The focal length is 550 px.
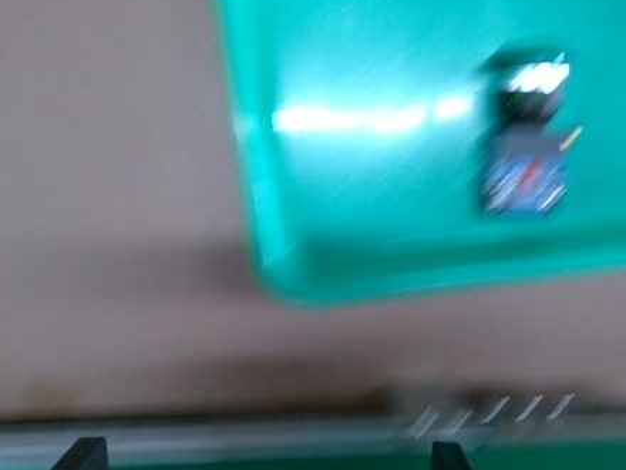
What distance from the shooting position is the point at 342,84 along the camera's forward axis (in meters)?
0.287

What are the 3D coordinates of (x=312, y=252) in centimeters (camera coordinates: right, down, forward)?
(0.0, 0.9, 28.7)

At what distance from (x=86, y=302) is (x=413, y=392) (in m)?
0.188

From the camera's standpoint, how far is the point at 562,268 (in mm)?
272

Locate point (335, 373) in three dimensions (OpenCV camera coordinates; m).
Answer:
(0.012, 0.077, 0.303)

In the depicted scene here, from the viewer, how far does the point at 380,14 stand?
0.283 m

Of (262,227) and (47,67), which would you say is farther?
(47,67)

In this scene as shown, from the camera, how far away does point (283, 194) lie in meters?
0.281

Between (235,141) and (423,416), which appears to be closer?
(423,416)

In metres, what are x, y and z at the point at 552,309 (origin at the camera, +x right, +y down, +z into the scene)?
(0.130, 0.041, 0.297)

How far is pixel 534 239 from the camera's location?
28.4cm

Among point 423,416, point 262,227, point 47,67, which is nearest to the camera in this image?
point 423,416

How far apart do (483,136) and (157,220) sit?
0.178m

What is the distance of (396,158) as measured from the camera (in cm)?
28.9

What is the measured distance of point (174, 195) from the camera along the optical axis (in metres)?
0.297

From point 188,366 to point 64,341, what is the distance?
0.071 meters

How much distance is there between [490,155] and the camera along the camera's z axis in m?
0.278

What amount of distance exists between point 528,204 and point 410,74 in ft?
0.290

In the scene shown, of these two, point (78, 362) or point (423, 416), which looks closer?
point (423, 416)

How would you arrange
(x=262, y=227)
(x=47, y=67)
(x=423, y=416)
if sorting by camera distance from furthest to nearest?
(x=47, y=67), (x=262, y=227), (x=423, y=416)

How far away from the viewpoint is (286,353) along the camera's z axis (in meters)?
0.303

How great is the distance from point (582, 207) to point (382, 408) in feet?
0.499

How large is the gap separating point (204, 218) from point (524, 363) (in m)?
0.192
